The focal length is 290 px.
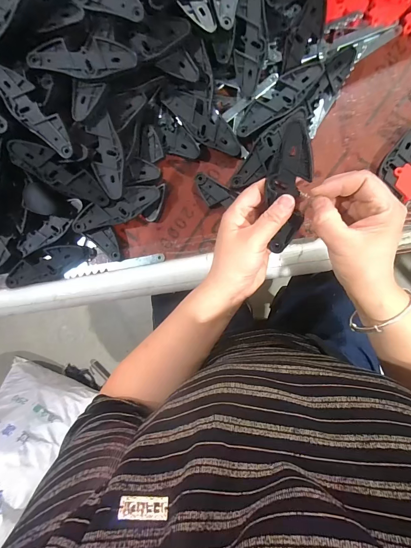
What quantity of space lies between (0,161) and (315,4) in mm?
435

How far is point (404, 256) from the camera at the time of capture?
98.8cm

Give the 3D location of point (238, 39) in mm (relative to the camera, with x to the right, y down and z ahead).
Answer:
(40, -288, 351)

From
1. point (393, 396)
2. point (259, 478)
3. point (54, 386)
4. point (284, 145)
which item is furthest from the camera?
point (54, 386)

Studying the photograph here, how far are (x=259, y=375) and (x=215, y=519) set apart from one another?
101 mm

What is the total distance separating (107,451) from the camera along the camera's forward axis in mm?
221

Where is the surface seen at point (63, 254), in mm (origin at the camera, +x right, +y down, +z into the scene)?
(-202, -28, 406)

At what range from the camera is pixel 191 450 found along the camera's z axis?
19.0 cm

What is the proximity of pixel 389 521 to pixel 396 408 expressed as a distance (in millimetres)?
68

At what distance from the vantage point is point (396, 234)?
247 mm

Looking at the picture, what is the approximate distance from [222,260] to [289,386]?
12.6cm

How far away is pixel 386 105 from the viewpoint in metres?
0.375

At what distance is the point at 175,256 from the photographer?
1.331 feet

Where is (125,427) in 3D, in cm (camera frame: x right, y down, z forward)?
(-7.1, 13.5, 25.3)

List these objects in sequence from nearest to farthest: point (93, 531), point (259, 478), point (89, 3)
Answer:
1. point (93, 531)
2. point (259, 478)
3. point (89, 3)

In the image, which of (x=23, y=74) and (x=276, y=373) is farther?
(x=23, y=74)

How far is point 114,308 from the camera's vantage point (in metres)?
1.147

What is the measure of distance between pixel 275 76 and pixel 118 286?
0.348m

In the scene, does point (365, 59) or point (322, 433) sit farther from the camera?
point (365, 59)

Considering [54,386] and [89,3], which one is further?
[54,386]

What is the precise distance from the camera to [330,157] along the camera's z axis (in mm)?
382

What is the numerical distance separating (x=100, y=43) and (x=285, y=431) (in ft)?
1.391

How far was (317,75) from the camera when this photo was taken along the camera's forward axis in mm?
356
